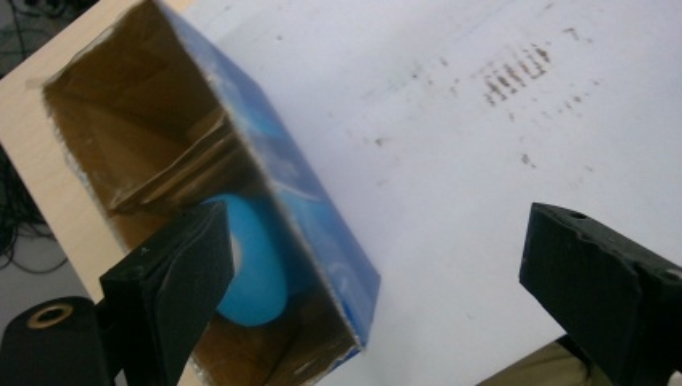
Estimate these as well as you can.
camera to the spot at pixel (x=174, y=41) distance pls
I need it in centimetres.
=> 25 centimetres
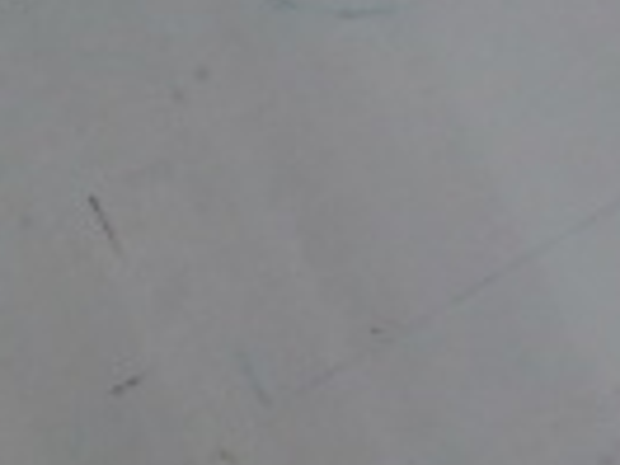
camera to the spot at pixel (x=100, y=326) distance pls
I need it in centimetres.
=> 24 centimetres
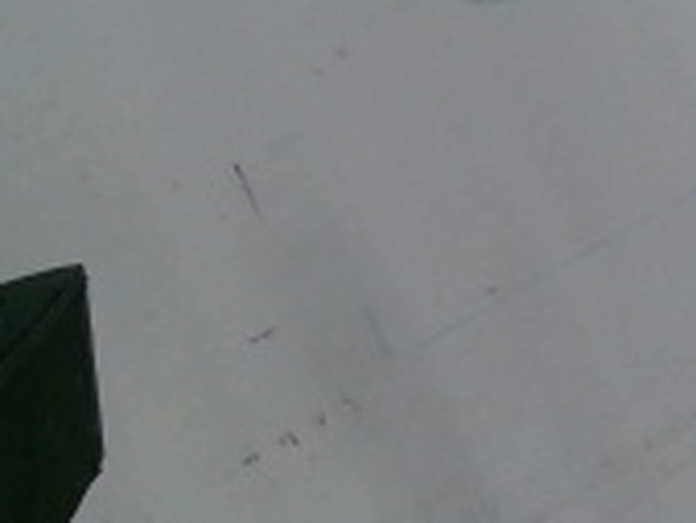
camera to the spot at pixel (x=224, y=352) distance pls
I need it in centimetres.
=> 24 centimetres
